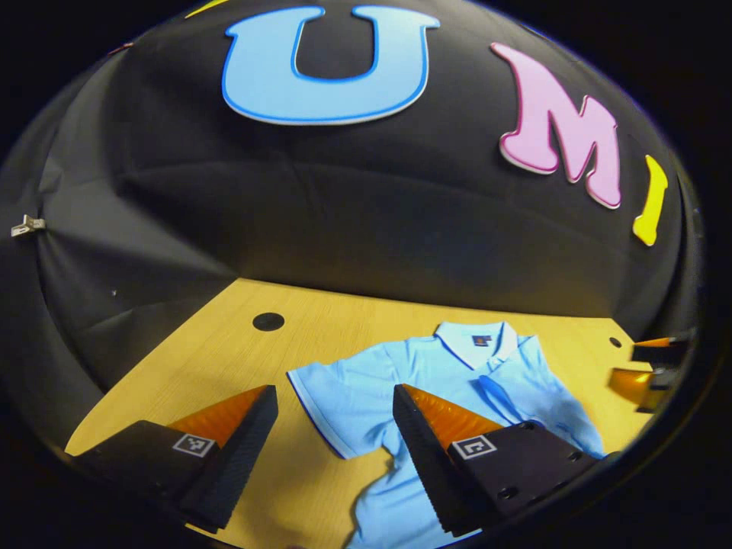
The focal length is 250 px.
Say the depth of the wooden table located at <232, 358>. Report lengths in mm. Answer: approximately 266 mm
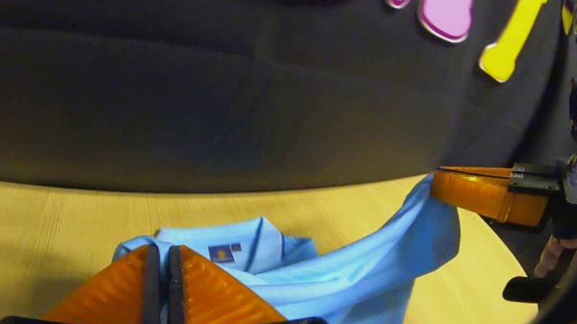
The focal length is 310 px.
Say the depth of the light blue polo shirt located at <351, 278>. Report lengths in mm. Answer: approximately 176 mm
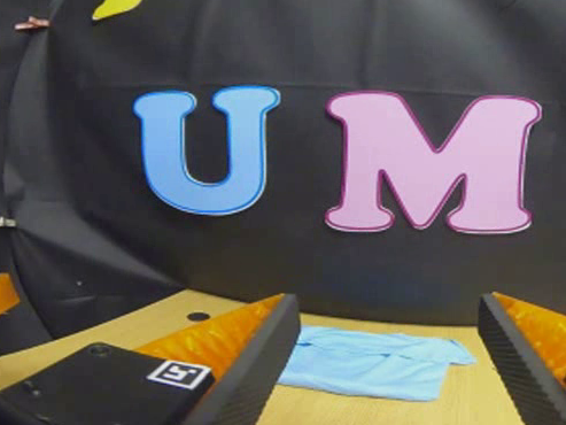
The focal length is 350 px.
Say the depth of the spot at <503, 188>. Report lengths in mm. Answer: approximately 400 mm
